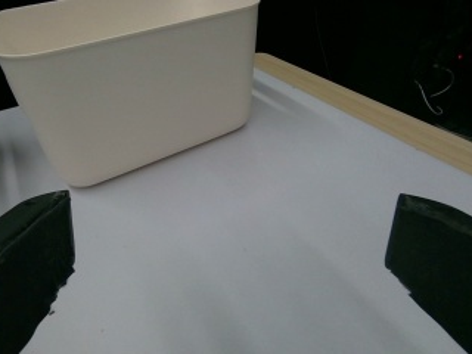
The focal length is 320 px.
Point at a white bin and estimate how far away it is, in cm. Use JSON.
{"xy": [127, 70], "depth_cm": 28.0}
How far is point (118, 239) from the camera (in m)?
0.290
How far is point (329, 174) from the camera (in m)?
0.332
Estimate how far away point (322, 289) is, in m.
0.237
